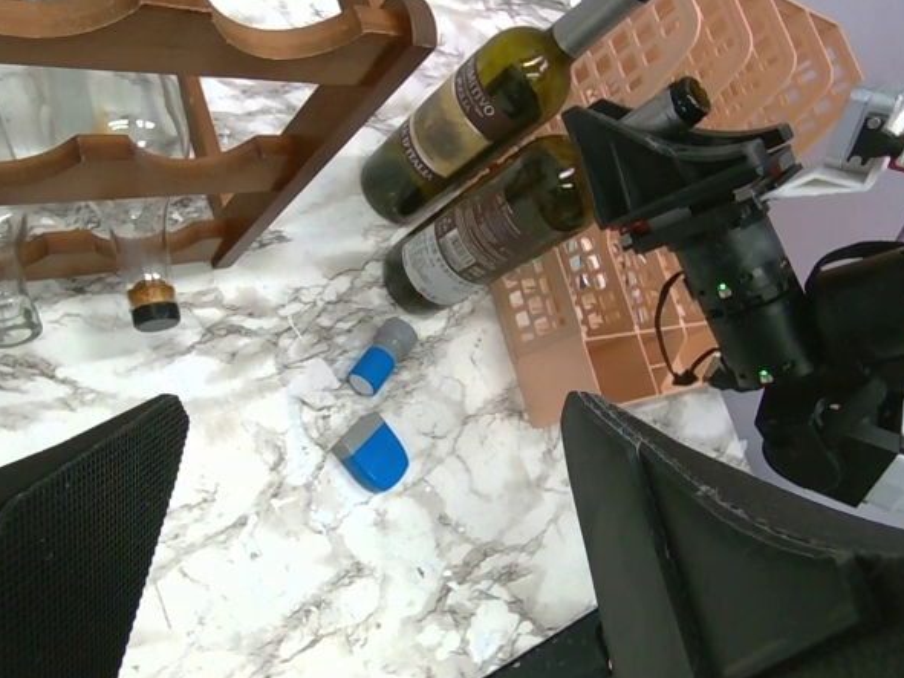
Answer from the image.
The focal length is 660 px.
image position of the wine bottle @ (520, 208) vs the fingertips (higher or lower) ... higher
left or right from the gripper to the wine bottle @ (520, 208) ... right
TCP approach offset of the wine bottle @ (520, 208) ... 273 mm
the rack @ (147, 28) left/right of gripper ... left
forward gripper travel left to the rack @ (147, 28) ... 152 mm
